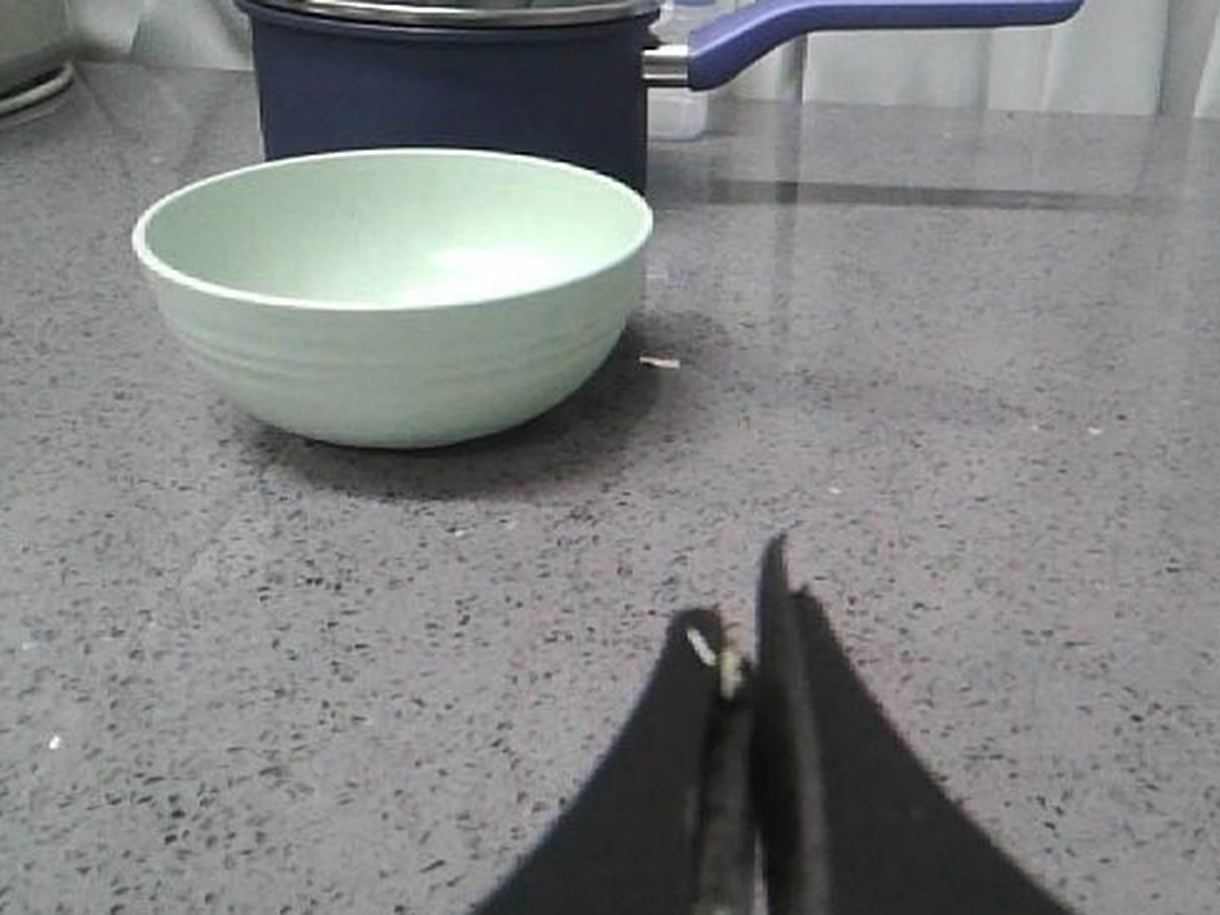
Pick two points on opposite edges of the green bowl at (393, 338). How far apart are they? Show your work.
Real span ~ 11.5 cm
Edges: (156, 298), (638, 298)
Span in the image = 638 - 156 = 482 px
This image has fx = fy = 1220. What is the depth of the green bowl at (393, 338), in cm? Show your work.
Distance from the camera = focal length * real span / span in the image = 1220 * 11.5 / 482 = 29.1 cm
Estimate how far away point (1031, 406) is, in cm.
36.1
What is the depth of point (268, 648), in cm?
24.9
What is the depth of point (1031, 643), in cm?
25.6
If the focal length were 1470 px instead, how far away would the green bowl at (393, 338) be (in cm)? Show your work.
Distance from the camera = focal length * real span / span in the image = 1470 * 11.5 / 482 = 35.1 cm
